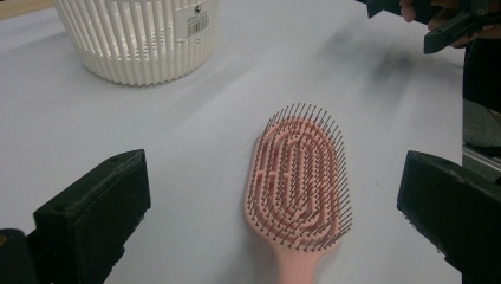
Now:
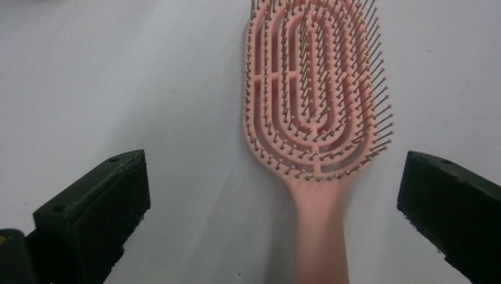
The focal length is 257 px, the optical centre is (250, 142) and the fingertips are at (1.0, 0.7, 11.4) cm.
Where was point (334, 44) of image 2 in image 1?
[316, 163]
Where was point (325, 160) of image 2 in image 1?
[303, 237]
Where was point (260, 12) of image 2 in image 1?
[270, 131]
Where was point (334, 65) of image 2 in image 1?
[315, 176]
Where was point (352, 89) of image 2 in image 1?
[325, 194]
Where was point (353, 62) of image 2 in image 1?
[327, 177]
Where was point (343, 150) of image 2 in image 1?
[317, 232]
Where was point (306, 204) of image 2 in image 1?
[286, 267]
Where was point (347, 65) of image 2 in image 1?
[323, 178]
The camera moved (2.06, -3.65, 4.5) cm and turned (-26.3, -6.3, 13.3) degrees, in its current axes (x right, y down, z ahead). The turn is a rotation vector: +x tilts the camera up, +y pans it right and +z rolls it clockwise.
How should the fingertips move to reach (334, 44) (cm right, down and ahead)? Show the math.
In image 1: (316, 163)
Lens distortion: small
With the camera's turn undone = (316, 163) rotated by (26.3, 6.3, -13.3) degrees = (343, 17)
Shift in y = 17 - 44 = -27 px
Pixels from centre = 17 - 142 = -125 px
Depth = (focal length * move down - pixels from centre * move ahead) / shift = (257 * (-3.65) - (-125) * 4.5) / (-27) = (-938.05 - (-562.5)) / (-27) = -375.55 / (-27) = 13.9 cm
Right of the camera = (x - centre x) * depth / focal length = (334 - 250) * 13.9 / 257 = 4.5 cm
Down from the camera = (y - centre y) * depth / focal length = (44 - 142) * 13.9 / 257 = -5.3 cm
From the fingertips = (right, down, depth) - fingertips = (4.5, -5.3, 13.9) - (1.0, 0.7, 11.4) = (3.5, -6.0, 2.5) cm
If I closed now, would that point be between the fingertips? no
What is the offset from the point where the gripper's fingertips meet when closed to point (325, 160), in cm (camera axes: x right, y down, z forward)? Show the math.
In image 1: (303, 237)
Lens distortion: small
With the camera's turn undone = (303, 237) rotated by (26.3, 6.3, -13.3) degrees = (337, 99)
Shift in y = 99 - 160 = -61 px
Pixels from centre = 99 - 142 = -43 px
Depth = (focal length * move down - pixels from centre * move ahead) / shift = (257 * (-3.65) - (-43) * 4.5) / (-61) = (-938.05 - (-193.5)) / (-61) = -744.55 / (-61) = 12.2 cm
Right of the camera = (x - centre x) * depth / focal length = (325 - 250) * 12.2 / 257 = 3.6 cm
Down from the camera = (y - centre y) * depth / focal length = (160 - 142) * 12.2 / 257 = 0.9 cm
From the fingertips = (right, down, depth) - fingertips = (3.6, 0.9, 12.2) - (1.0, 0.7, 11.4) = (2.6, 0.2, 0.8) cm
If I closed now, would that point be between the fingertips? maybe
